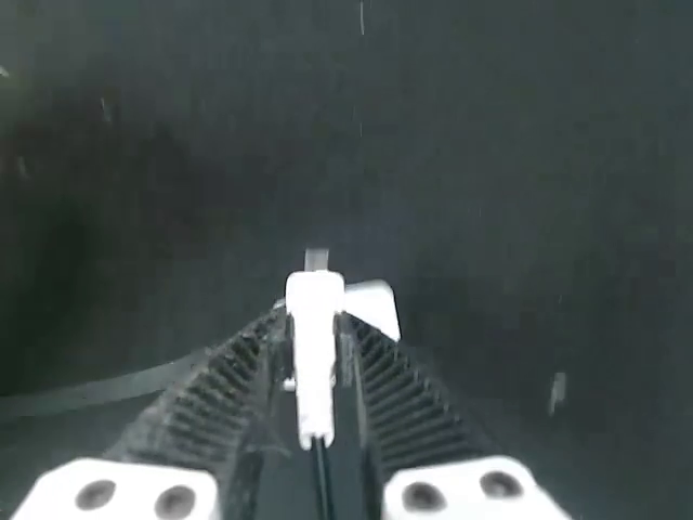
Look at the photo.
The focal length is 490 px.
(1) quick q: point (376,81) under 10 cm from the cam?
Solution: nope
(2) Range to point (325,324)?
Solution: 12.3 cm
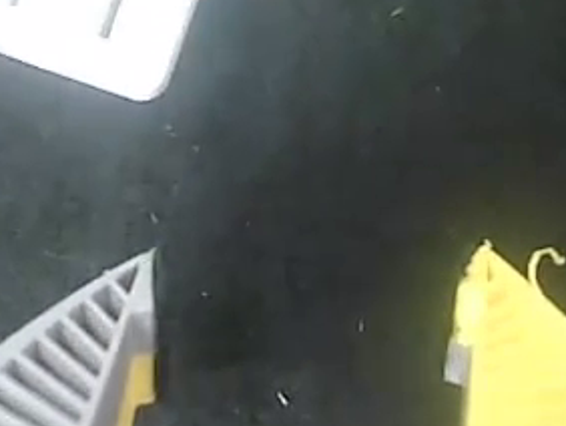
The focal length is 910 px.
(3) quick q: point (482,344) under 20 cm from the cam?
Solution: yep
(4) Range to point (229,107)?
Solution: 13.4 cm
